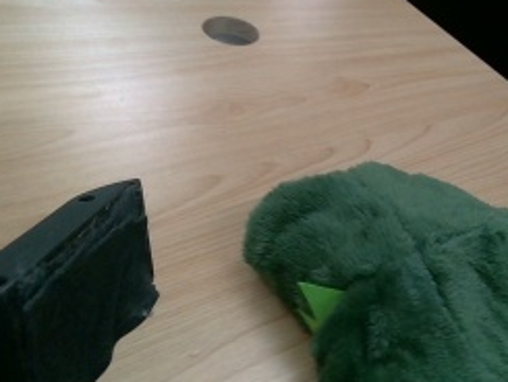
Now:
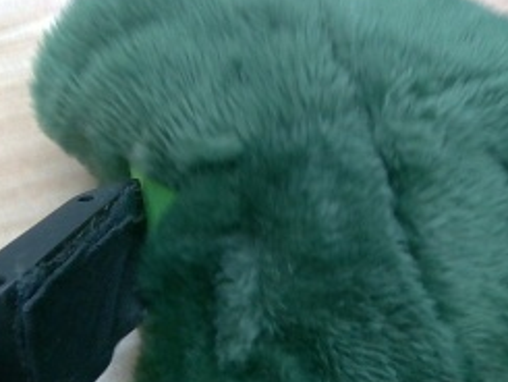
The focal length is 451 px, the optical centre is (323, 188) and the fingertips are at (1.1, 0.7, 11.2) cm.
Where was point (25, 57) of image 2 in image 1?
[204, 217]
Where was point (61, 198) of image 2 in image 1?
[243, 297]
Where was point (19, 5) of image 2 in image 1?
[194, 184]
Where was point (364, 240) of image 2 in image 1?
[428, 303]
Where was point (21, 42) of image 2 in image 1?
[200, 208]
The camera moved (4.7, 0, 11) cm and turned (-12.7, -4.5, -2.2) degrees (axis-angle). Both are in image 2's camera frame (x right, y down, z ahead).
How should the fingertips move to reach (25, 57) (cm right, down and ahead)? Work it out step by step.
In image 1: (204, 217)
Lens distortion: small
Without the rotation = (204, 217) rotated by (12.7, 4.5, 2.2) degrees = (241, 113)
Disparity in x = 241 − 25 = 216 px
Pixels from centre = 241 − 323 = -82 px
Depth = (focal length × move right − pixels from centre × move ahead) ÷ disparity = (451 × 4.7 − (-82) × 11) ÷ 216 = (2119.7 − (-902)) ÷ 216 = 3021.7 ÷ 216 = 14.0 cm
Right of the camera ≈ -9.4 cm
Down from the camera ≈ -4.1 cm
From the fingertips = (right, down, depth) − fingertips = (-9.4, -4.1, 14.0) − (1.1, 0.7, 11.2) = (-10.5, -4.8, 2.8) cm
Would the fingertips close on that exact spot? no
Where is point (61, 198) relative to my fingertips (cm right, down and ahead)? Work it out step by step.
In image 1: (243, 297)
Lens distortion: small
Without the rotation = (243, 297) rotated by (12.7, 4.5, 2.2) degrees = (279, 192)
Disparity in x = 279 − 61 = 218 px
Pixels from centre = 279 − 323 = -44 px
Depth = (focal length × move right − pixels from centre × move ahead) ÷ disparity = (451 × 4.7 − (-44) × 11) ÷ 218 = (2119.7 − (-484)) ÷ 218 = 2603.7 ÷ 218 = 11.9 cm
Right of the camera = (x − centre x) × depth ÷ focal length = (61 − 323) × 11.9 ÷ 451 = -6.9 cm
Down from the camera = (y − centre y) × depth ÷ focal length = (198 − 188) × 11.9 ÷ 451 = 0.3 cm
From the fingertips = (right, down, depth) − fingertips = (-6.9, 0.3, 11.9) − (1.1, 0.7, 11.2) = (-8.0, -0.4, 0.7) cm
Would the fingertips close on that exact spot? no
